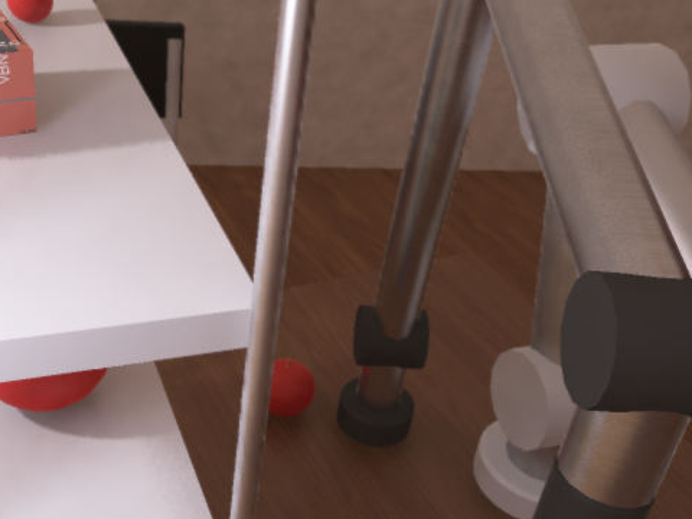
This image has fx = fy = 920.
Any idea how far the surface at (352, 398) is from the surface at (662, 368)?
about 576 mm

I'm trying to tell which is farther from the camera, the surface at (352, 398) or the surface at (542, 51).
the surface at (352, 398)

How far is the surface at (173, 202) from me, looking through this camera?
about 364 mm

